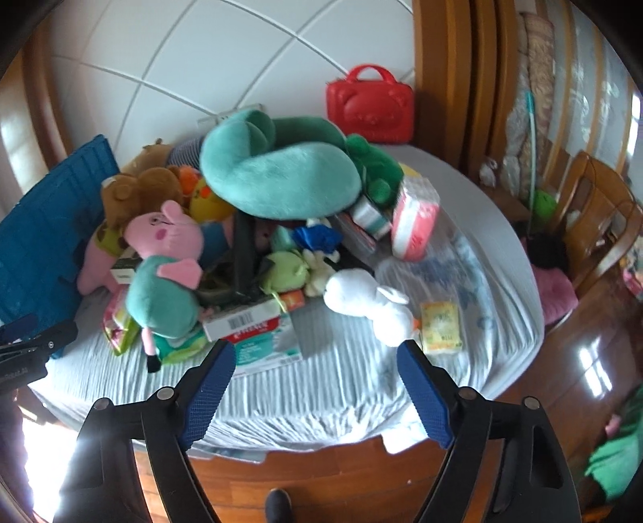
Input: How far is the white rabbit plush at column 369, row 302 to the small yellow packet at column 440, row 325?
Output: ~100 mm
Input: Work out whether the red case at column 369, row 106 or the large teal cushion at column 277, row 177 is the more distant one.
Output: the red case
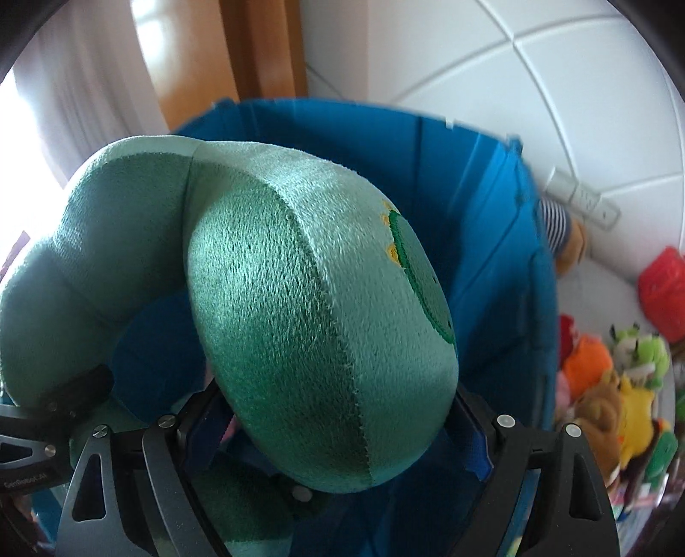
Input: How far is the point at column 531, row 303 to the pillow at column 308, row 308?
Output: ~123 mm
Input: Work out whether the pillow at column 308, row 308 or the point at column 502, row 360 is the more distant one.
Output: the point at column 502, row 360
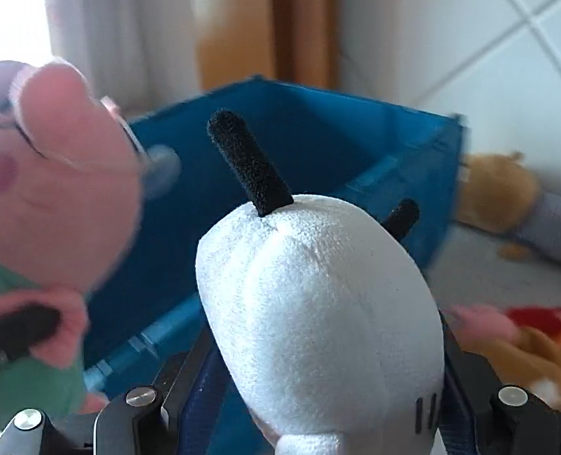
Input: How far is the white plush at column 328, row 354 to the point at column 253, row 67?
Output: ~961 mm
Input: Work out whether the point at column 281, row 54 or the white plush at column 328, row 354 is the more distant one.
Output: the point at column 281, row 54
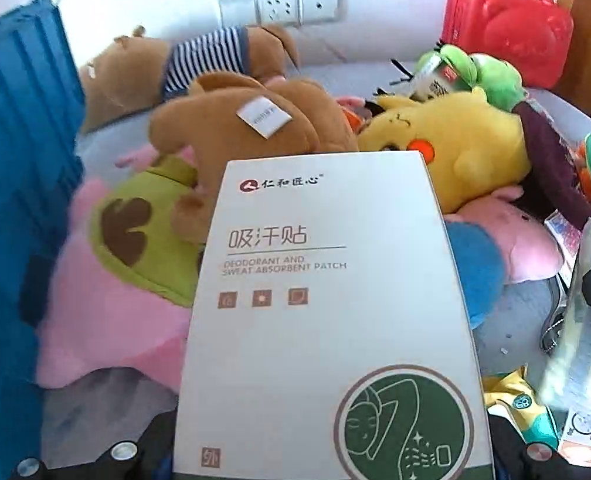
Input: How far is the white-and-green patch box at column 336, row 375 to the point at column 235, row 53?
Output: ~626 mm
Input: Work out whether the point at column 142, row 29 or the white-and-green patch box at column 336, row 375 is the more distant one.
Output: the point at column 142, row 29
